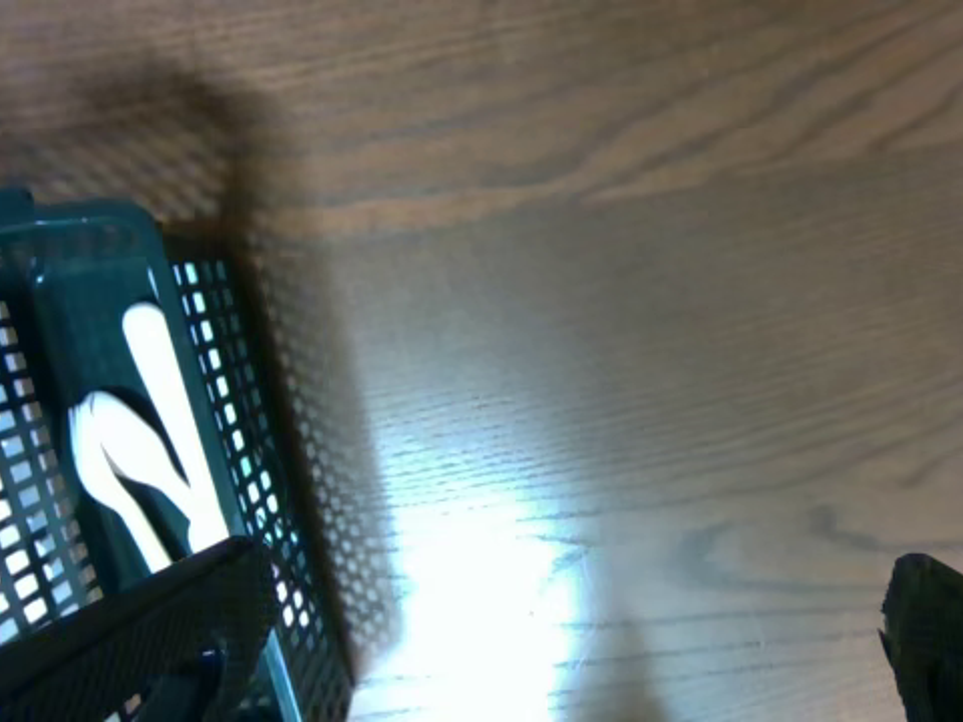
Input: Depth of the white plastic spoon at (101, 482) from the viewer?
Output: 32.4 cm
Input: How far left or right of the fingertips is the white plastic spoon at (101, 482)?
Output: 23.9 cm left
